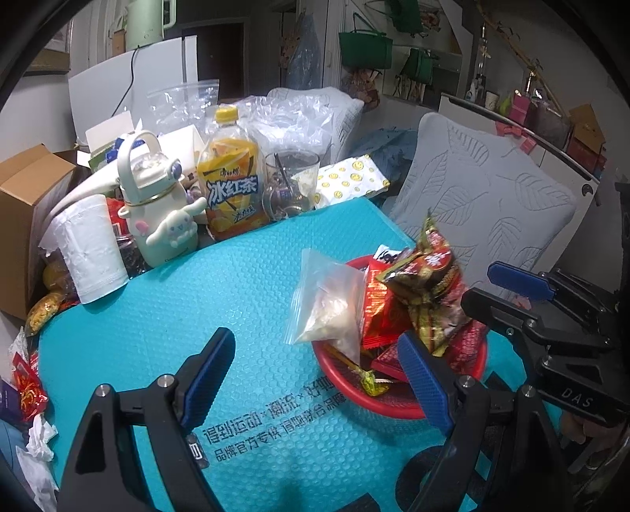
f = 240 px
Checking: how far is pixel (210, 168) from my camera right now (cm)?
27.2
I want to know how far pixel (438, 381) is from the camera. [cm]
7.3
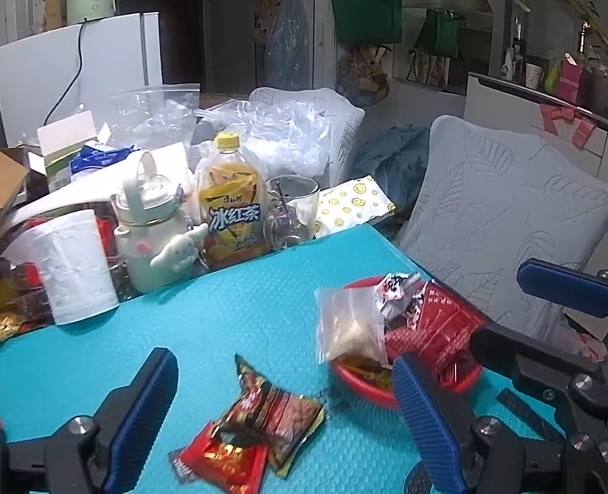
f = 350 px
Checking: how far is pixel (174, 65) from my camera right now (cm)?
327.5
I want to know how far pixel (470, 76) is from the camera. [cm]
153.9
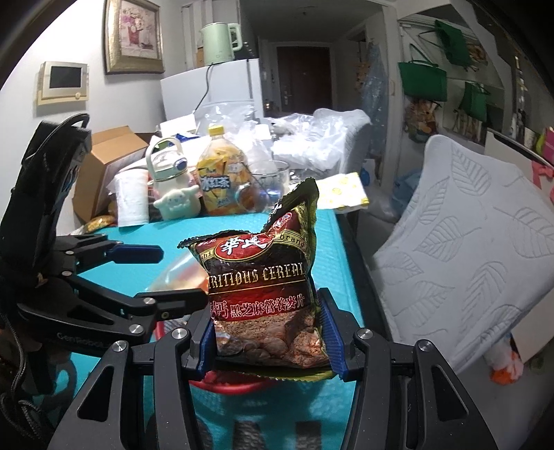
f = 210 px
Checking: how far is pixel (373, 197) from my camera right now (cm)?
178.3
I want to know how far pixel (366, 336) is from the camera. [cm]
7.2
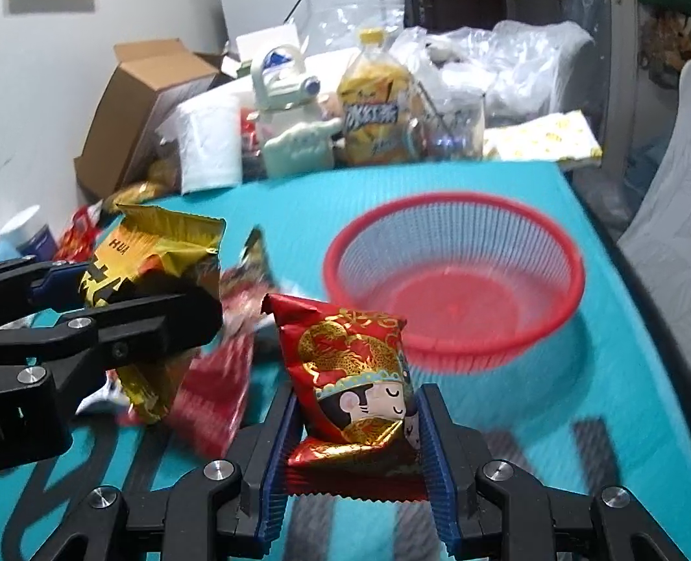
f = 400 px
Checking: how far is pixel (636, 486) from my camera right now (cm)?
15.7
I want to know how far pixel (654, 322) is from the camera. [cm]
25.5
